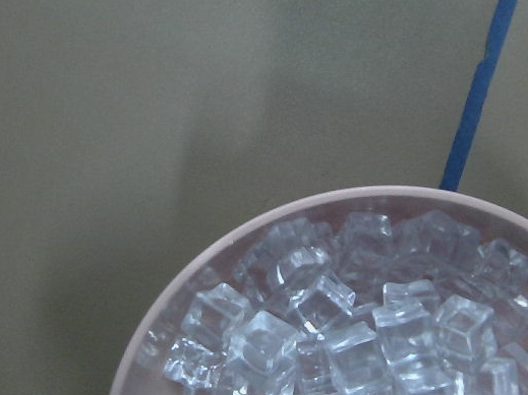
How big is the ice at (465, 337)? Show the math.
Real size ≈ 3.0 cm
Edges: (465, 299), (465, 371)
Apparent size = 371 − 299 = 72 px
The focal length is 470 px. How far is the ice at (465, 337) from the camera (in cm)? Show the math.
Distance = focal length × real size / apparent size = 470 × 3.0 / 72 = 19.6 cm
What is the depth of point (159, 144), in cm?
25.6
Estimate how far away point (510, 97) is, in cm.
25.7
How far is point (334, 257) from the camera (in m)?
0.207
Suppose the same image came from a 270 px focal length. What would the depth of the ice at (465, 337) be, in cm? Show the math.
Distance = focal length × real size / apparent size = 270 × 3.0 / 72 = 11.2 cm
